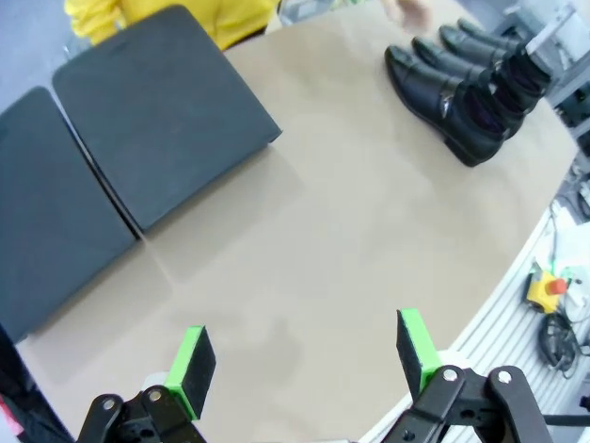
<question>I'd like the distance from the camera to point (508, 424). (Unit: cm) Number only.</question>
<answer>6.9</answer>
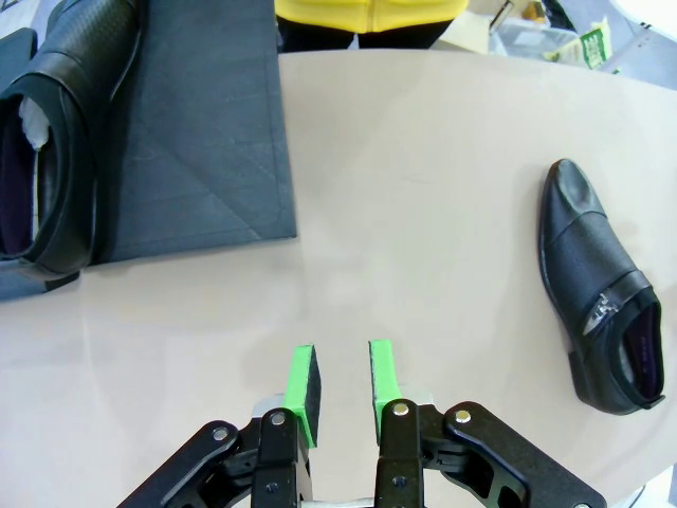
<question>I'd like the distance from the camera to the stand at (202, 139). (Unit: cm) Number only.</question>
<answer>26.3</answer>
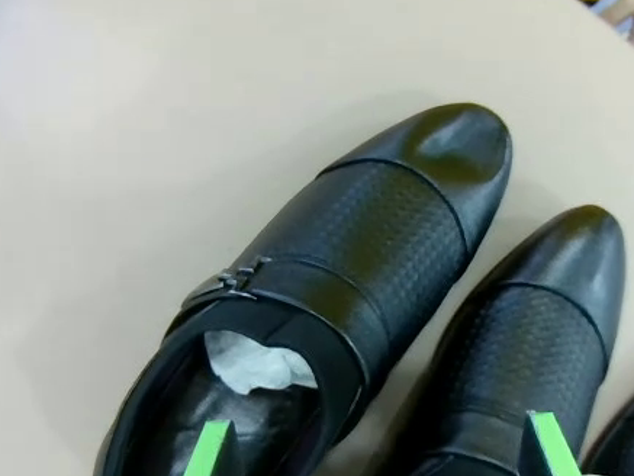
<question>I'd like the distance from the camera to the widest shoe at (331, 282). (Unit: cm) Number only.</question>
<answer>18.9</answer>
